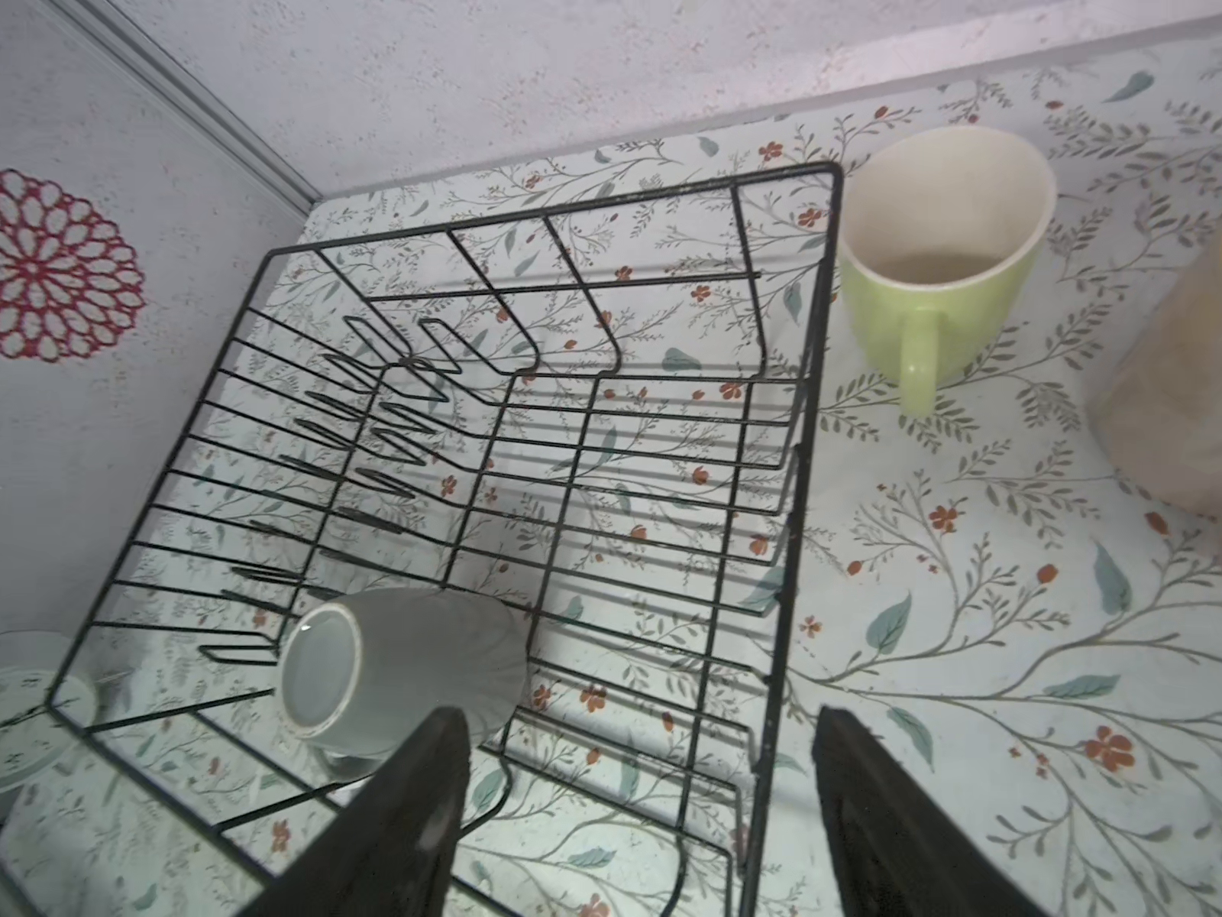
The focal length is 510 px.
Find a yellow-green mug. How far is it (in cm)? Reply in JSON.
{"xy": [950, 199], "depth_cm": 25.1}
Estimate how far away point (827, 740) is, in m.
0.091
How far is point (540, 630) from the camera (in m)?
0.339
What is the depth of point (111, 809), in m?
0.433
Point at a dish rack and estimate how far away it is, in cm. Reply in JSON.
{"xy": [507, 406], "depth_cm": 38.5}
